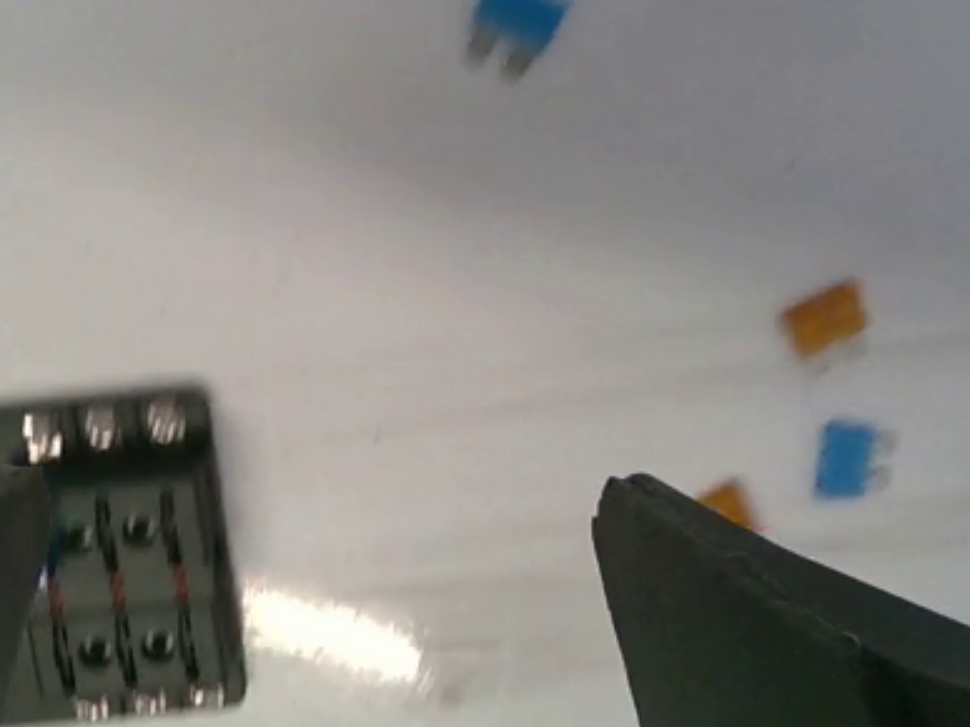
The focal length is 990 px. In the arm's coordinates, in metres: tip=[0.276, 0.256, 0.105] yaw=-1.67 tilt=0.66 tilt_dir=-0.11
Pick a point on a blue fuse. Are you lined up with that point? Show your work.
Blue fuse: pixel (520, 13)
Where the gripper would land, going straight down: (315, 362)
Offset right in the image ≈ 0.048 m
Offset up in the image ≈ 0.081 m
Image right, in the arm's axes = (cos(yaw), sin(yaw)) = (cos(-1.67), sin(-1.67)) = (-0.099, -0.995)
Image up, in the arm's axes = (-sin(yaw), cos(yaw)) = (0.995, -0.099)
Move = offset right × image right + offset up × image up = 0.048 × (-0.099, -0.995) + 0.081 × (0.995, -0.099) = (0.076, -0.056) m
Goal = tip + move = (0.276, 0.256) + (0.076, -0.056) = (0.352, 0.200) m
Distance to move = √(0.076² + (-0.056)²) = 0.094 m
Lined up (within 0.02 m)? 0.094 ≥ 0.02, so no
